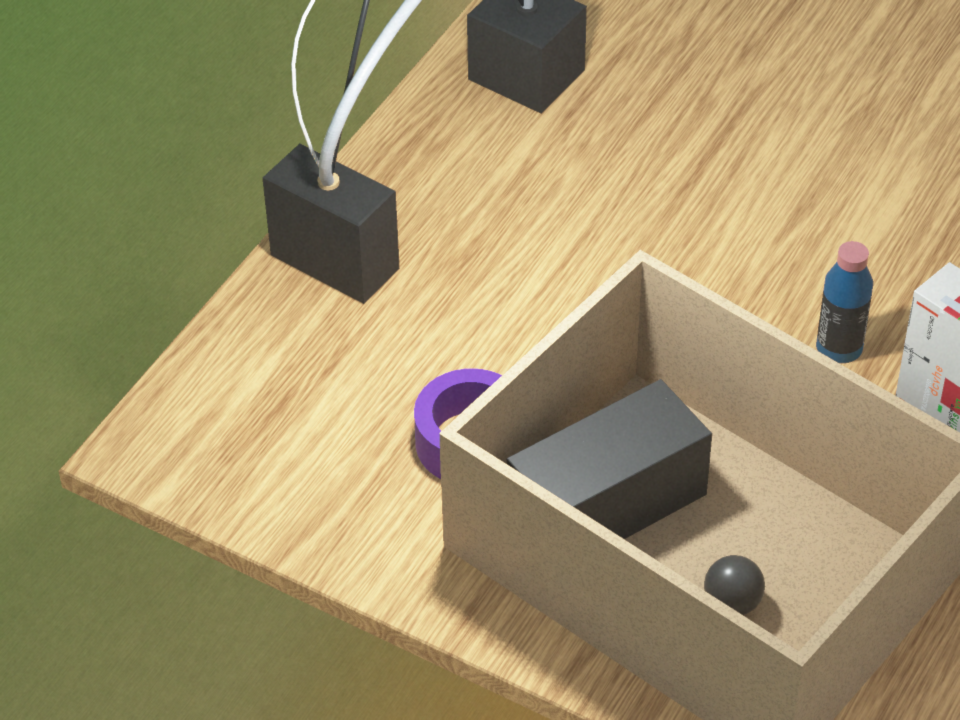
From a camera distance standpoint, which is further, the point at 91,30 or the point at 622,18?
the point at 91,30

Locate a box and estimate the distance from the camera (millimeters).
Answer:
(625,461), 2275 millimeters

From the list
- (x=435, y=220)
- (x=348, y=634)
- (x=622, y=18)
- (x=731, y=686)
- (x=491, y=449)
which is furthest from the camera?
(x=348, y=634)

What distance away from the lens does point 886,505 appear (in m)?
2.322

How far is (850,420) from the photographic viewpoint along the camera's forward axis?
2279 millimetres

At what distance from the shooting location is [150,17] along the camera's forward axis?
3.819 m

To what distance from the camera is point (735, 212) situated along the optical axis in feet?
8.625

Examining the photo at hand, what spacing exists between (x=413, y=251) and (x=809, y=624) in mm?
619

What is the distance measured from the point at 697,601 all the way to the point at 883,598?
0.573 feet

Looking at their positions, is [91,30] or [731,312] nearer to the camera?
[731,312]

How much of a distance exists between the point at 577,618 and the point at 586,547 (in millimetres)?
115

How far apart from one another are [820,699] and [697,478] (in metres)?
0.290

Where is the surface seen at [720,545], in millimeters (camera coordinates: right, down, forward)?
(230, 178, 2327)

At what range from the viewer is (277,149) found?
3616 mm

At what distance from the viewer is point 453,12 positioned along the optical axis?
381.8cm

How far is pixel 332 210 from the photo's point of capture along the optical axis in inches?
97.22

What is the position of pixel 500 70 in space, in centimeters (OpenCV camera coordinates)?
(2.3, -32.5, 272.7)

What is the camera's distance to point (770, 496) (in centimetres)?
236.6
